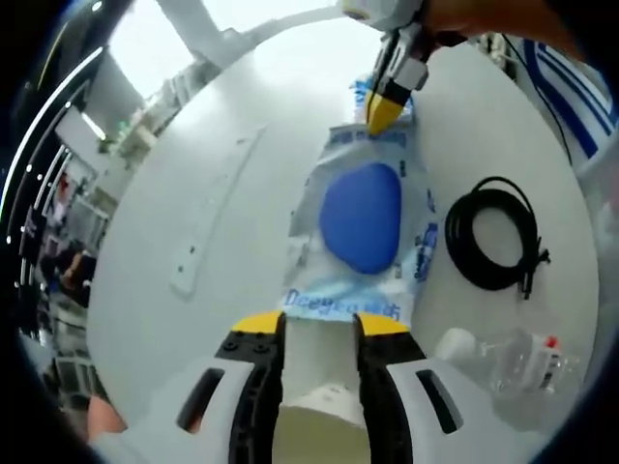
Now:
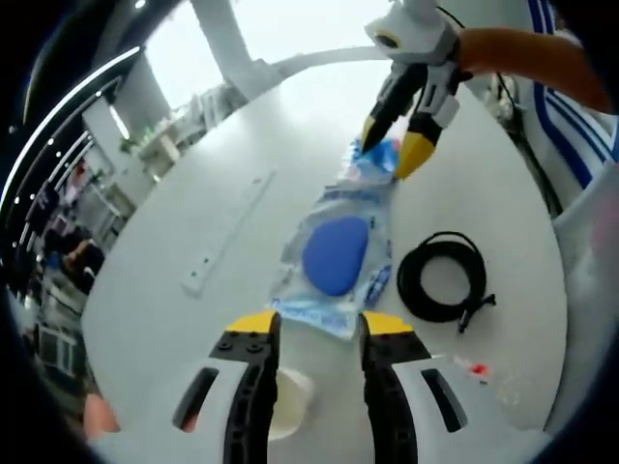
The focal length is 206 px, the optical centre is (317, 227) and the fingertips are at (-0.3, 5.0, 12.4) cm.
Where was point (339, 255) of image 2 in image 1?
[369, 217]
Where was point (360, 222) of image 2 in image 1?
[386, 170]
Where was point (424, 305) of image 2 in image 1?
[481, 270]
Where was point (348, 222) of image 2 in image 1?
[371, 171]
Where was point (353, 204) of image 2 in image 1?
[373, 147]
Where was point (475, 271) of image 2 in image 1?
[525, 225]
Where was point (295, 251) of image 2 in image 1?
[308, 219]
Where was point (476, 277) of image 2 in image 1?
[529, 232]
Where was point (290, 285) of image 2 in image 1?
[308, 268]
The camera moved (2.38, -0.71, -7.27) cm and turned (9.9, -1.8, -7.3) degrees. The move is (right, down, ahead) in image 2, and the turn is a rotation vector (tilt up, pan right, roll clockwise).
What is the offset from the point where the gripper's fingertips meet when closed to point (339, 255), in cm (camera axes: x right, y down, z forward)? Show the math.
In image 1: (369, 217)
Lens distortion: small
Without the rotation = (369, 217) rotated by (-9.9, 1.8, 7.3) degrees = (375, 260)
Disparity in x = 375 - 339 = 36 px
Pixels from centre = 375 - 317 = 58 px
Depth = (focal length * move right - pixels from centre * move ahead) / disparity = (206 * 2.38 - 58 * (-7.27)) / 36 = (490.28 - (-421.66)) / 36 = 911.94 / 36 = 25.3 cm
Right of the camera = (x - centre x) * depth / focal length = (339 - 317) * 25.3 / 206 = 2.7 cm
Down from the camera = (y - centre y) * depth / focal length = (255 - 227) * 25.3 / 206 = 3.4 cm
Offset = (right, down, depth) - fingertips = (2.7, 3.4, 25.3) - (-0.3, 5.0, 12.4) = (3.0, -1.6, 12.9) cm
Between the fingers? no
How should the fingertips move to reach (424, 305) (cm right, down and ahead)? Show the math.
In image 1: (481, 270)
Lens distortion: too large to triangulate
Estimated depth: about 19.0 cm
Right of the camera: about 11.6 cm
Down from the camera: about 8.5 cm
Offset = (right, down, depth) - fingertips = (11.6, 8.5, 19.0) - (-0.3, 5.0, 12.4) = (11.9, 3.5, 6.6) cm
Between the fingers? no
